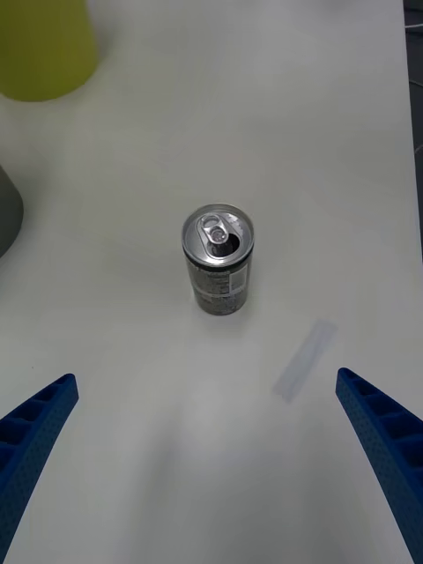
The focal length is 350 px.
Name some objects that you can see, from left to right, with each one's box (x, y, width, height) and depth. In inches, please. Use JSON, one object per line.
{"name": "yellow-green container", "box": [0, 0, 98, 101], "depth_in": 16.5}
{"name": "silver beverage can", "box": [182, 204, 72, 111], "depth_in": 9.7}

